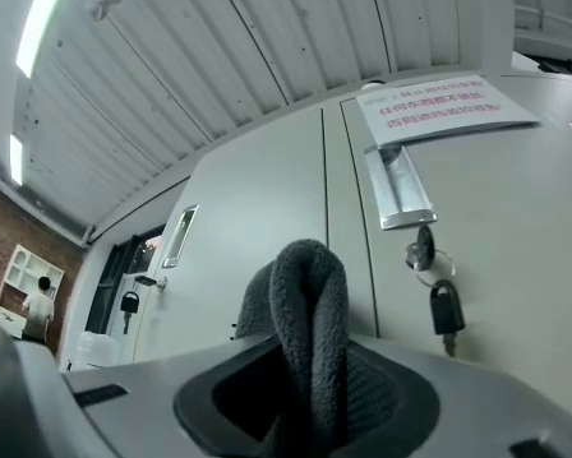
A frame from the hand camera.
I'm wondering how far the cloth at (309, 300) is from point (240, 72). Report lengths in meters.
1.517
I'm wondering how far point (420, 206) is from point (345, 198). Report lengths in meters.
0.066
I'm wondering how far point (226, 375) is from point (353, 299). Report lengths in meters.
0.092
I'm wondering how far point (148, 193) is from point (318, 258). Report lengths in meters.
2.438
Is the cloth at (309, 300) or point (345, 198) the nearer one?
cloth at (309, 300)
distance from camera to point (353, 299)? Report lengths in meters.
0.121
